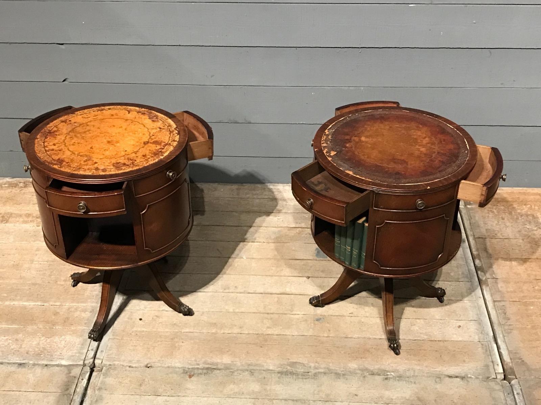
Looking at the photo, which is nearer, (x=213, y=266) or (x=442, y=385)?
(x=442, y=385)

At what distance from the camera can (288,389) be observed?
268cm

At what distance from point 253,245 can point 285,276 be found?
305mm

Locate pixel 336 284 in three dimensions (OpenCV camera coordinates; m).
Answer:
(0.32, 0.39, 3.00)

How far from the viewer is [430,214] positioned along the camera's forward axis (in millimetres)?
2479

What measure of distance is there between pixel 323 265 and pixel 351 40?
122cm

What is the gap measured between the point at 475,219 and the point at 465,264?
404 mm

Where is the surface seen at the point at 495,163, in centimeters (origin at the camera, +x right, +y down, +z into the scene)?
(92, -16, 258)

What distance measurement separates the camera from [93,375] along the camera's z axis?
2732mm

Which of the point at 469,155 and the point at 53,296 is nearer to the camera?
the point at 469,155

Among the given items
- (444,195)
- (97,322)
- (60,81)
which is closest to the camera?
(444,195)

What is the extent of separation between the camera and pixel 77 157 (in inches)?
101

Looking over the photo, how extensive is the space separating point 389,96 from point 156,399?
2044mm

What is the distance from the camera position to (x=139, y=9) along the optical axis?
3.31 metres

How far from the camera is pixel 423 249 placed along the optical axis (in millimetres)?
2584

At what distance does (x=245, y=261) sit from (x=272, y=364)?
72 cm

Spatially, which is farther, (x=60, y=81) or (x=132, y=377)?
(x=60, y=81)

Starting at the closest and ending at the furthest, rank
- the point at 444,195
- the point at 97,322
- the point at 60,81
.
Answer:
the point at 444,195 < the point at 97,322 < the point at 60,81

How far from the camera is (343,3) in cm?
325

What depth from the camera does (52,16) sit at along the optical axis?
3342mm

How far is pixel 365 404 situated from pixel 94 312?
135cm

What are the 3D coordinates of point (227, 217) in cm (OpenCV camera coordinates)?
(-25, 9, 366)

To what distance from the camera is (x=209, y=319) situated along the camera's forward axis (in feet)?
9.88
